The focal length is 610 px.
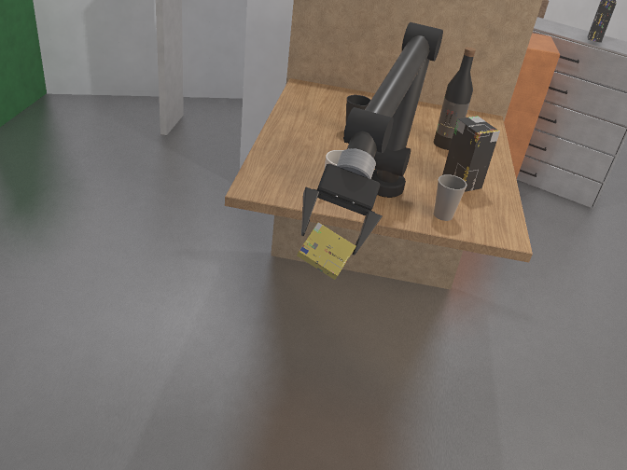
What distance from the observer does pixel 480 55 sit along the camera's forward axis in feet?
6.629

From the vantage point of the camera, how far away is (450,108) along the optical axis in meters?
1.790

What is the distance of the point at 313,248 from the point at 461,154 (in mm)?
676

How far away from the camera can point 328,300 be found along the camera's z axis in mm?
2450

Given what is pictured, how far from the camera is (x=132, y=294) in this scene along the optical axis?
2.360m

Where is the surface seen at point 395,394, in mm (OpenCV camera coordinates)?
(281, 548, 2096)

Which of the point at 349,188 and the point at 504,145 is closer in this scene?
the point at 349,188

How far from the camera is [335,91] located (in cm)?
212.5

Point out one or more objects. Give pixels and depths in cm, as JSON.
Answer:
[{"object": "bottle", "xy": [455, 102], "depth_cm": 177.2}, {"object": "box", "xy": [326, 251], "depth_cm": 114.5}, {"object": "cup", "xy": [448, 196], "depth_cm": 148.7}]

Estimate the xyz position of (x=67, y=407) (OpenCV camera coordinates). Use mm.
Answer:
(-757, 531, 1924)

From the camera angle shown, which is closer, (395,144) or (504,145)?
(395,144)

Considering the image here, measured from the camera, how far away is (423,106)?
6.920 feet

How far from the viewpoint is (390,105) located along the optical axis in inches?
50.67

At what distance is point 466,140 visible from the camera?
63.30 inches

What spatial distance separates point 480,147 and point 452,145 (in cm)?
9.1

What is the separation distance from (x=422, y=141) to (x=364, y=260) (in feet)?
2.638

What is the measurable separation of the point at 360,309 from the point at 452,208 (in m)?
0.999
